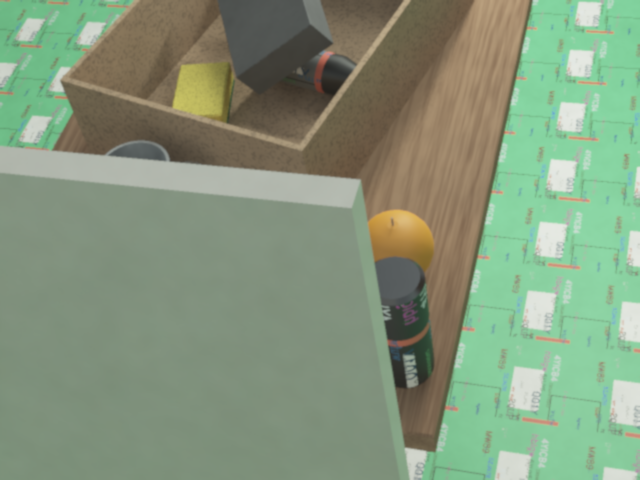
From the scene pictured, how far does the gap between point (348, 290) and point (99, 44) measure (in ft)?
2.266

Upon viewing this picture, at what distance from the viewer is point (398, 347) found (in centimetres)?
96.1

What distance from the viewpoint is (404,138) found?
122.3cm

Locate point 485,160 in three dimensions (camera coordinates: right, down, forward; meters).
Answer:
(0.177, -0.085, 1.185)

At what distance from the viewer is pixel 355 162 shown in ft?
3.876

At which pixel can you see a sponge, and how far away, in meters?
[205,90], 1.270 meters

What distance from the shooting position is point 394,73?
47.43 inches

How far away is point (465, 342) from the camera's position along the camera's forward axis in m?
1.898

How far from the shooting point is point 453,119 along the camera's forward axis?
1.232 metres

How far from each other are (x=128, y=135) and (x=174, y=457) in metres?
0.457

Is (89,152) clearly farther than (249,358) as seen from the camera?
Yes

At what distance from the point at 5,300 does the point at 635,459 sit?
1242 mm

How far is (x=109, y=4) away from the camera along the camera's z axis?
2672 mm

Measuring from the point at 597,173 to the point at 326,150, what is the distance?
3.683ft

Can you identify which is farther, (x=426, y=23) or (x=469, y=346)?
(x=469, y=346)

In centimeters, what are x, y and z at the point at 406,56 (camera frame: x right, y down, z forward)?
(9.5, -20.2, 122.0)

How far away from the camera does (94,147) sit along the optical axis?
49.31 inches

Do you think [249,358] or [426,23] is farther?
[426,23]
